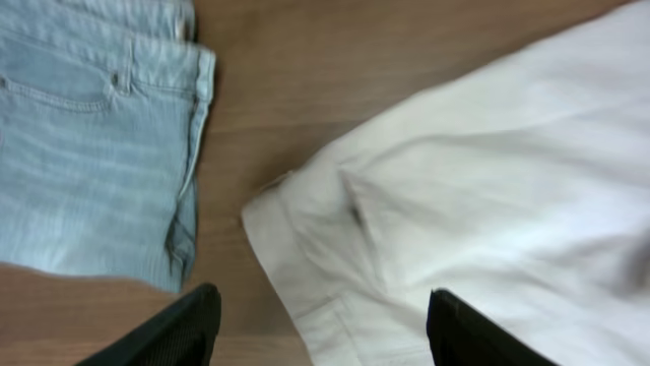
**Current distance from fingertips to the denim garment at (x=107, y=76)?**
30.7 centimeters

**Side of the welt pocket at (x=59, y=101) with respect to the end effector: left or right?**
Left

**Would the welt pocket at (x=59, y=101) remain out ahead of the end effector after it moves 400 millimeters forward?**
No

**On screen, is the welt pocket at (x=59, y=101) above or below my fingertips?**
Above

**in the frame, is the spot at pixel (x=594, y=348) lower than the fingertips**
Yes

